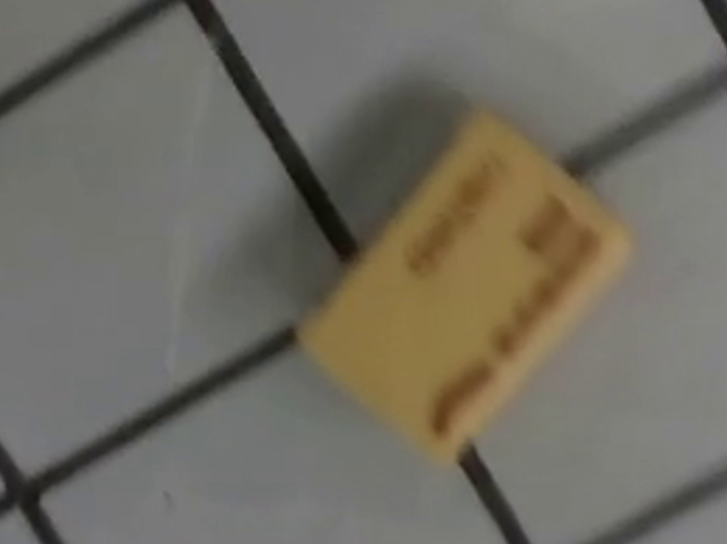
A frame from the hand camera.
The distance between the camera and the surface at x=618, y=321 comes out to two hundred thirteen millimetres.
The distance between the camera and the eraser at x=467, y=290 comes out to two hundred seven millimetres.
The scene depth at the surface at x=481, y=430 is two hundred seventeen millimetres.
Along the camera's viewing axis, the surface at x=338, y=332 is two hundred six millimetres out.
